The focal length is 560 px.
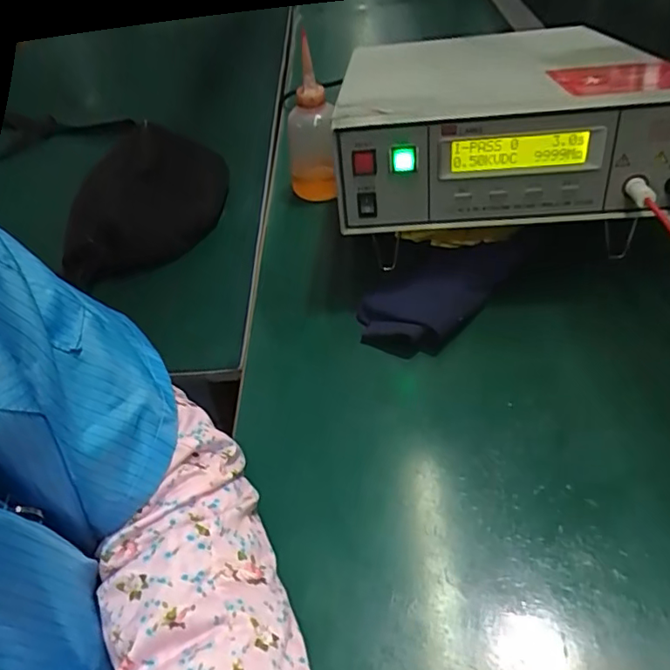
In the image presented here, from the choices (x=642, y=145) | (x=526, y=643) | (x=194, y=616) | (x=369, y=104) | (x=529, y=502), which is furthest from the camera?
(x=369, y=104)

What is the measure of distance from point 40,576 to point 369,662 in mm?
172

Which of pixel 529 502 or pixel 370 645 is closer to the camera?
pixel 370 645

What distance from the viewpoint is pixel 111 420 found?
280 mm

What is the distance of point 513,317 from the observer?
49.3 centimetres

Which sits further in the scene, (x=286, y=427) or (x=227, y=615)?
(x=286, y=427)

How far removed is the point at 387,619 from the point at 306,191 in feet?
1.573

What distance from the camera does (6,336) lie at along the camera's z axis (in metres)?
0.239

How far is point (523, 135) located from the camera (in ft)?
1.378

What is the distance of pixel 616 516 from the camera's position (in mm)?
346

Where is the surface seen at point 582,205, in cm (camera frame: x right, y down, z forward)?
(19.5, -10.2, 44.4)

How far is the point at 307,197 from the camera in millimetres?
666

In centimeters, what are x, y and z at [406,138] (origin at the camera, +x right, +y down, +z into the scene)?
(5.6, -15.5, 44.5)

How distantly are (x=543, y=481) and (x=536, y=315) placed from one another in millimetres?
174

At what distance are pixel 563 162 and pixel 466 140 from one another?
0.080 metres

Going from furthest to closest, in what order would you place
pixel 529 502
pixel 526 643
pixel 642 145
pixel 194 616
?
1. pixel 642 145
2. pixel 529 502
3. pixel 526 643
4. pixel 194 616

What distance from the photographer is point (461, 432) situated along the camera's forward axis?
1.325 feet

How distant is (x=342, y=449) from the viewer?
0.427m

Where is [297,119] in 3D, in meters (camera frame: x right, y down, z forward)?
(-0.041, -0.240, 0.631)

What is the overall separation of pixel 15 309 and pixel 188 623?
0.159 m

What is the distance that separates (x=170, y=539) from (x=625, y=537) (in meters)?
0.262

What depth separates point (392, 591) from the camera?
32.5cm
